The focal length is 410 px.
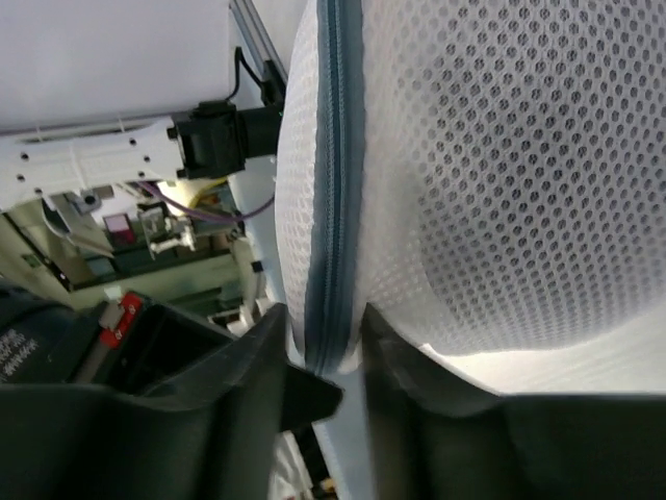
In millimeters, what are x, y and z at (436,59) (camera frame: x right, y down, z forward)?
(29, -53, 112)

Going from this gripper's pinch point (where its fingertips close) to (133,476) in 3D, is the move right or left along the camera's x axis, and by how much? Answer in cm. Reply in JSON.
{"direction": "left", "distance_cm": 1.6}

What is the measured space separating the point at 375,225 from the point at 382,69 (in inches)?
1.72

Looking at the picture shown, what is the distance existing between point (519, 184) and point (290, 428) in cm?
12.4

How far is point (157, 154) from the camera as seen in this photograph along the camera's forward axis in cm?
45.5

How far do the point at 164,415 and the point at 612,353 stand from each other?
218 mm

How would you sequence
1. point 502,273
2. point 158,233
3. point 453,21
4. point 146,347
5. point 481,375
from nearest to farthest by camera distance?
1. point 453,21
2. point 502,273
3. point 146,347
4. point 481,375
5. point 158,233

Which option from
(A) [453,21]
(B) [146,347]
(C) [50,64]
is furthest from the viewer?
(C) [50,64]

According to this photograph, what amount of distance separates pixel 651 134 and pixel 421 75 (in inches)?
2.99

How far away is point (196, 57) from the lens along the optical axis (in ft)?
2.451

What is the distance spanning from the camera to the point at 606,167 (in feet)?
0.413

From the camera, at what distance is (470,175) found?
12.2 centimetres

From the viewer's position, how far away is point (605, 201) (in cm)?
12.9

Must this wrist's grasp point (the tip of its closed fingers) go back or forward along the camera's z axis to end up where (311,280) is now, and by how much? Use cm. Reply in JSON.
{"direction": "back", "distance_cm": 2.2}

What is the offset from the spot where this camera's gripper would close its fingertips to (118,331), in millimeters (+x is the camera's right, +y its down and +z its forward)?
(-75, 9, 0)

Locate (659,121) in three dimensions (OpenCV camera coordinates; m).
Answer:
(0.100, -0.040, 0.124)

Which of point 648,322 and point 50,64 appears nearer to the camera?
point 648,322

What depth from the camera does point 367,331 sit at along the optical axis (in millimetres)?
122

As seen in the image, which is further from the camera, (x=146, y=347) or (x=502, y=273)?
(x=146, y=347)

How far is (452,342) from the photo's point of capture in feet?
0.490

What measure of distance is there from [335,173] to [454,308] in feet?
0.208

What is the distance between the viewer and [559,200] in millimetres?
127

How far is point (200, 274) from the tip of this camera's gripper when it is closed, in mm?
4849

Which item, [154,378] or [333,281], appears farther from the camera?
[154,378]

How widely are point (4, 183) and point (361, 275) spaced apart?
0.442 metres

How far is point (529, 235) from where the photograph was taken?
13.0 centimetres

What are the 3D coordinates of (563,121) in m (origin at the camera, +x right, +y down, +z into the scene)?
(0.067, -0.039, 0.118)
